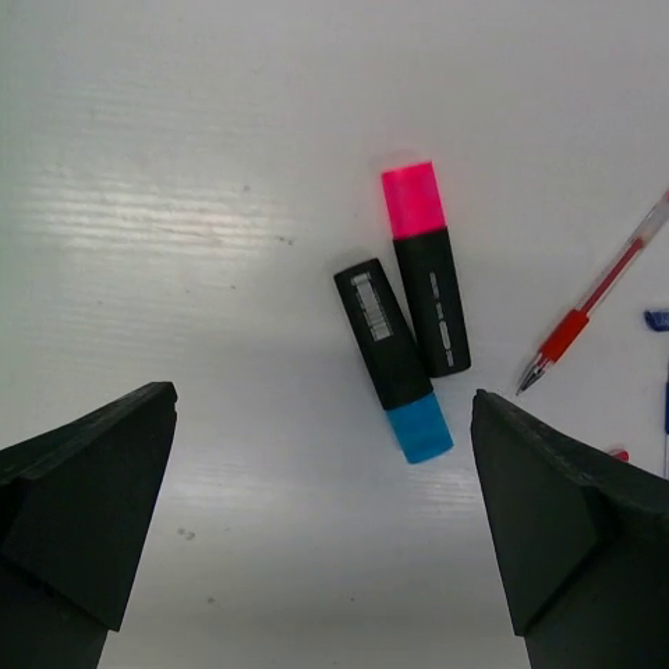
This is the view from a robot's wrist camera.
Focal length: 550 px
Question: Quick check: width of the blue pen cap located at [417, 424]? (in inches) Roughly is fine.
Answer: 1 in

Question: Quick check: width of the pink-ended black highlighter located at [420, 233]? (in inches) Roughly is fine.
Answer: 1 in

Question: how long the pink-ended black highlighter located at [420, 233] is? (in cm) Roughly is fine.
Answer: 10 cm

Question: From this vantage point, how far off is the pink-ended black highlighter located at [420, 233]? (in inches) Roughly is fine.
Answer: 10 in

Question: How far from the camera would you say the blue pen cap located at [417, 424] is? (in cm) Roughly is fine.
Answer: 28 cm

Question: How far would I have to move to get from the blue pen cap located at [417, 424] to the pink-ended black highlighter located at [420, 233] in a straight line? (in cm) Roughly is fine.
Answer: 9 cm

